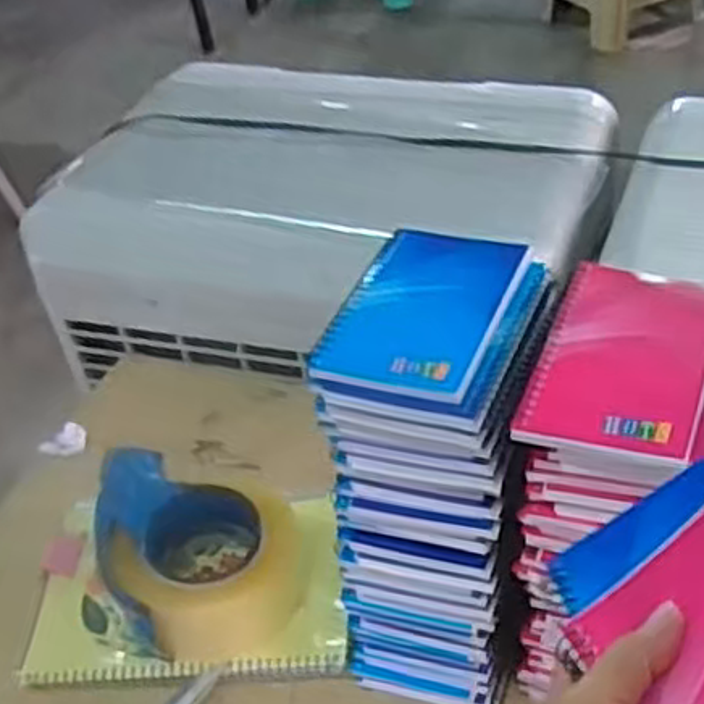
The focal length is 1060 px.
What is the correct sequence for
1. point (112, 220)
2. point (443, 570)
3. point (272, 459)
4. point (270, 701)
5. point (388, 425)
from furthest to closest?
point (112, 220)
point (272, 459)
point (270, 701)
point (443, 570)
point (388, 425)

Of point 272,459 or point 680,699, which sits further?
point 272,459

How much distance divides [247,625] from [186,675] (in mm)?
51

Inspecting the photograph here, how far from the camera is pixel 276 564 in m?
0.74

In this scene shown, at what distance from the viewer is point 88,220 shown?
0.99 m

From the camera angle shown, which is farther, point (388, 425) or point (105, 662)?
point (105, 662)

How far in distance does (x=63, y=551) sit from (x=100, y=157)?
1.360 ft

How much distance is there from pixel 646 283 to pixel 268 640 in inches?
14.60

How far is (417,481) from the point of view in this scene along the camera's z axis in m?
0.56

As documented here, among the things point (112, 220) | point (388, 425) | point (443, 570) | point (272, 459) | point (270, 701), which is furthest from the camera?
point (112, 220)

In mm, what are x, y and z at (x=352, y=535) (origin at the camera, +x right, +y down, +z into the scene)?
(1, 106, 606)

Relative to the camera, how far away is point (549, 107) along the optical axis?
3.365 feet

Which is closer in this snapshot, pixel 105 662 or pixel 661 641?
pixel 661 641

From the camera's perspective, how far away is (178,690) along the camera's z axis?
70.6 cm

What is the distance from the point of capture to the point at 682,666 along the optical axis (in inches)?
13.63

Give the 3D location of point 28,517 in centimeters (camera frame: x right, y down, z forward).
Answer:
(-25.0, 12.9, 84.1)

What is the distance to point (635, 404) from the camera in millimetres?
481

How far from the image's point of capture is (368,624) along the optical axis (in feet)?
2.17

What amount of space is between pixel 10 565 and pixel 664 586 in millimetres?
556

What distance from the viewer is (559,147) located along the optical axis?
99.0cm

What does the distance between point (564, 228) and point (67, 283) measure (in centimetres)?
45.1

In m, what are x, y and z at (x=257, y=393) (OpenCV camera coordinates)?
(-0.080, 0.036, 0.912)
